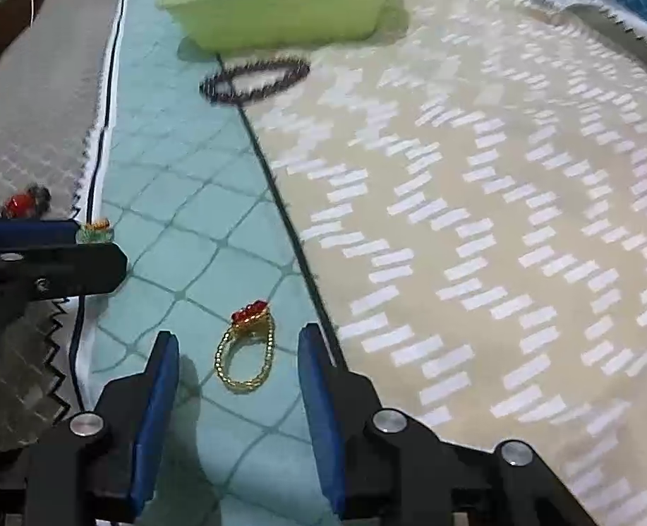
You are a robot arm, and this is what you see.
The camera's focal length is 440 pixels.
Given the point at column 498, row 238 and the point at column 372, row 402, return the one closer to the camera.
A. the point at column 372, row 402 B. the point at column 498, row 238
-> A.
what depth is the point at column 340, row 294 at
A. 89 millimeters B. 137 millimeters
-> B.
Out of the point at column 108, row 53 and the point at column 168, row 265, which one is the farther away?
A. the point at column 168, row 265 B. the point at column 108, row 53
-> B.
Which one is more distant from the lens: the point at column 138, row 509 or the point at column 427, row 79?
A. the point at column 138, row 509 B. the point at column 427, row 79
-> B.
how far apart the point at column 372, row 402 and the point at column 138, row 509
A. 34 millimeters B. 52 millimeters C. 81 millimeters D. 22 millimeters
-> B.
